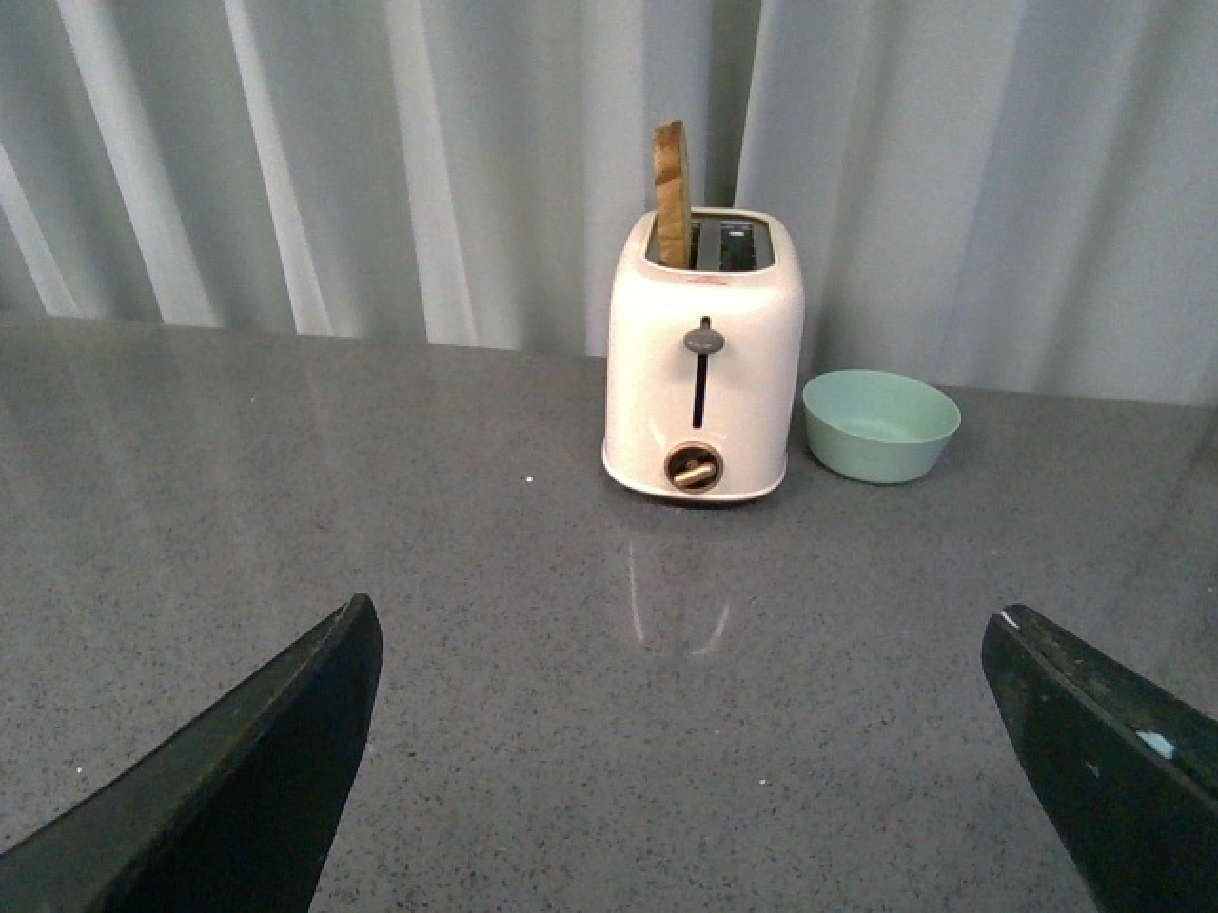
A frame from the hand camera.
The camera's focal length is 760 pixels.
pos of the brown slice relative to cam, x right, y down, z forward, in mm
45, -164, 511
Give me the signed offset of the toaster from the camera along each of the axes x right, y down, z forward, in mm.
57, -76, 450
